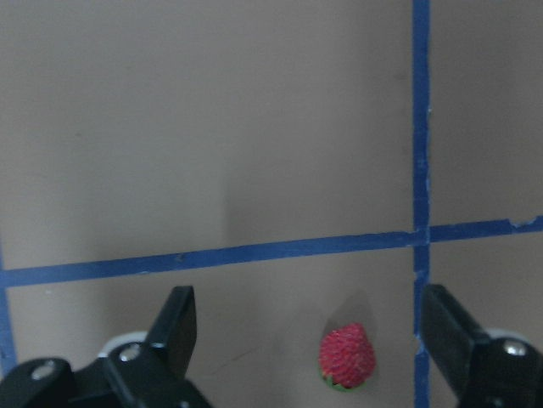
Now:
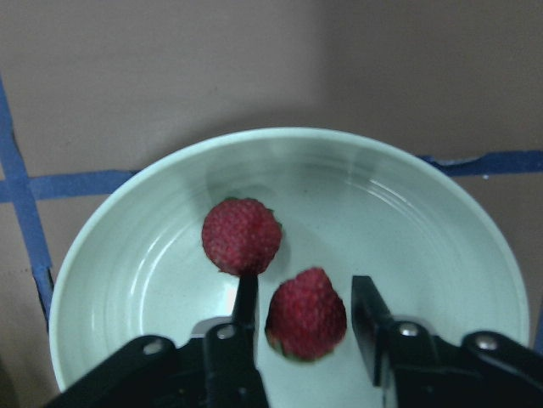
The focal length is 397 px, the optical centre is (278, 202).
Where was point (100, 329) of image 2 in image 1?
out of view
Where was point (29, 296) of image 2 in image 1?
out of view
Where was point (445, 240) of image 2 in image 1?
out of view
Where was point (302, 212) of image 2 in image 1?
out of view
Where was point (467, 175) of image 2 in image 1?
out of view
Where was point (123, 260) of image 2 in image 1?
out of view
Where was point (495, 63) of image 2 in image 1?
out of view
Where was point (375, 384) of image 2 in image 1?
on the gripper
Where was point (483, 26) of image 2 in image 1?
out of view
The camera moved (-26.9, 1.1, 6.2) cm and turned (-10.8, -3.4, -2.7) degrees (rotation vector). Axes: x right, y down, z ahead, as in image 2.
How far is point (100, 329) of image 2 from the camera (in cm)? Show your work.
Same point in image 1: out of view, so can't triangulate
Depth ~ 17.2 cm
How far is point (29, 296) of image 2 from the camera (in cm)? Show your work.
Same point in image 1: out of view, so can't triangulate
Depth ~ 18.3 cm
